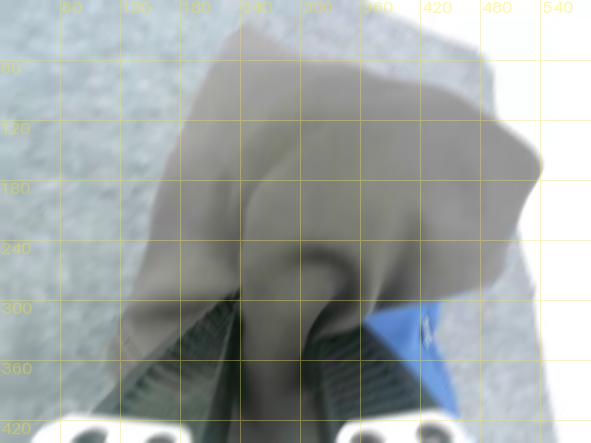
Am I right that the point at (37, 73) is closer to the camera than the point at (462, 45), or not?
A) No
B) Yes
B
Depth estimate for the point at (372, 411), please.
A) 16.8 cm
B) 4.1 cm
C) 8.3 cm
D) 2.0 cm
C
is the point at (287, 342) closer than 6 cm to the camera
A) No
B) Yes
A
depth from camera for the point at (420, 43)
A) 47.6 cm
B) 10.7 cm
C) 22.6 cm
A
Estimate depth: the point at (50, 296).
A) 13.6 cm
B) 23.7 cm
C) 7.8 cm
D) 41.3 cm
B
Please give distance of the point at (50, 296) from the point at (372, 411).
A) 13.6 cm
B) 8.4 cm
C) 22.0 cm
C
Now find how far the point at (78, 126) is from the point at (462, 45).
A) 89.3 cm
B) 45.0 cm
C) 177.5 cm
B
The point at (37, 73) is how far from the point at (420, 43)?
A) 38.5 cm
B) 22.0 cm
A
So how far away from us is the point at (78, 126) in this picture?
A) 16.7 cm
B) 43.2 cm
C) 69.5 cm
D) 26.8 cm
D
